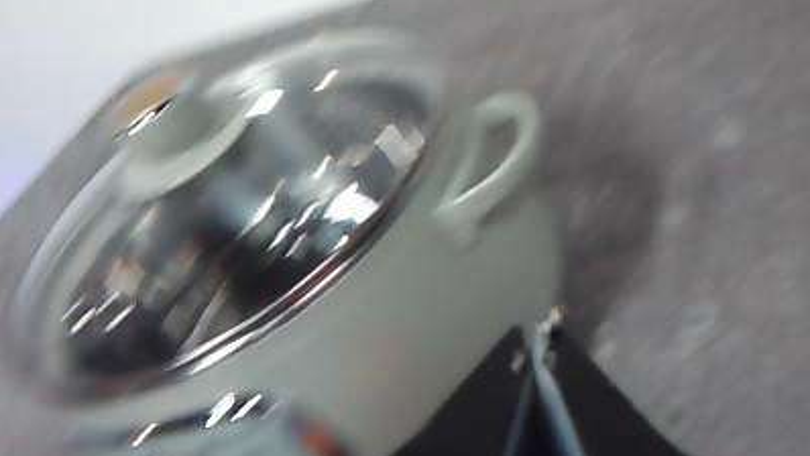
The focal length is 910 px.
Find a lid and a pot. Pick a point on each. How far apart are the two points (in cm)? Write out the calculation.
Lid: pixel (182, 277), depth ≈ 51.7 cm
Pot: pixel (304, 241), depth ≈ 54.4 cm
Difference in the image plane ≈ 6.4 cm
Depth difference = 54.4 - 51.7 = 2.7 cm
Total distance = √(difference in the image plane² + depth difference²) = √(6.4² + 2.7²) = 6.9 cm
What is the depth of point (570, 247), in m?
0.51
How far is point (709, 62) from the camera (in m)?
0.58
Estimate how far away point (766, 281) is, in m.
0.43
